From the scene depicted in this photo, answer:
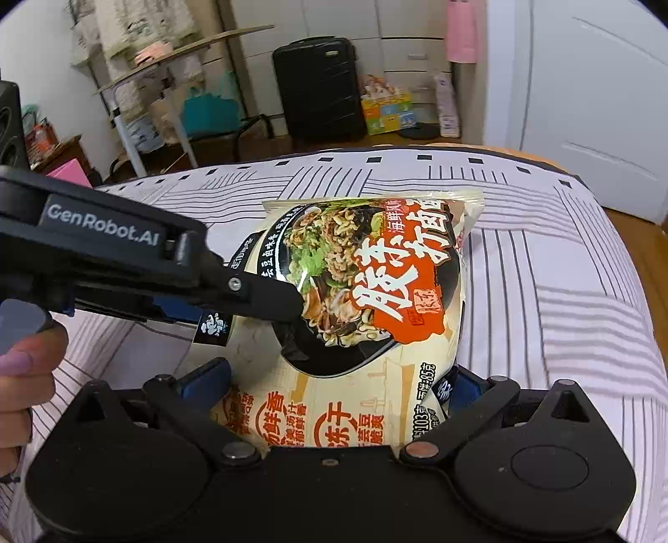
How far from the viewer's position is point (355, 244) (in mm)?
143

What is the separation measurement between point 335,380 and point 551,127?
1.213 m

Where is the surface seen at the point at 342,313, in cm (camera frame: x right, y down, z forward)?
(0.5, 0.9, 12.7)

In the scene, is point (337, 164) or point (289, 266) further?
point (337, 164)

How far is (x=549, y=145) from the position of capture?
845 mm

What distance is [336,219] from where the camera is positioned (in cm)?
15.8

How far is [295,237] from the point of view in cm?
16.0

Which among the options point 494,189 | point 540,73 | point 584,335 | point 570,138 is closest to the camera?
point 584,335

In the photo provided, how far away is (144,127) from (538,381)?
1.924 metres

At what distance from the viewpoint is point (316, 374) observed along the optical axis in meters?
0.119

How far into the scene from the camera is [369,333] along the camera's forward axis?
12.0 centimetres

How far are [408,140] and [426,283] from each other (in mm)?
1506

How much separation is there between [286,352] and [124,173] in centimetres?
206.1

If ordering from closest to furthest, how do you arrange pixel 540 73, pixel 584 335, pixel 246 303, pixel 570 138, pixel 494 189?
pixel 246 303 → pixel 584 335 → pixel 494 189 → pixel 540 73 → pixel 570 138

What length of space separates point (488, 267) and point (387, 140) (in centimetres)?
141.4

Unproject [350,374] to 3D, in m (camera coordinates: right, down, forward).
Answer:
(0.008, 0.031, 0.115)

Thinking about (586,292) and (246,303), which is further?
(586,292)

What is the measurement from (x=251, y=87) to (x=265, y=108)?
0.148 metres

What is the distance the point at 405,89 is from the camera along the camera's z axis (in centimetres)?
134.5

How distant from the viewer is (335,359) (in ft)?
0.393

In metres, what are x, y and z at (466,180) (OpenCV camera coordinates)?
(0.134, -0.109, 0.272)

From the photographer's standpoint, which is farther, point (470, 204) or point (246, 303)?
point (470, 204)

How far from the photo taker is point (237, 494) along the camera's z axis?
4.4 cm
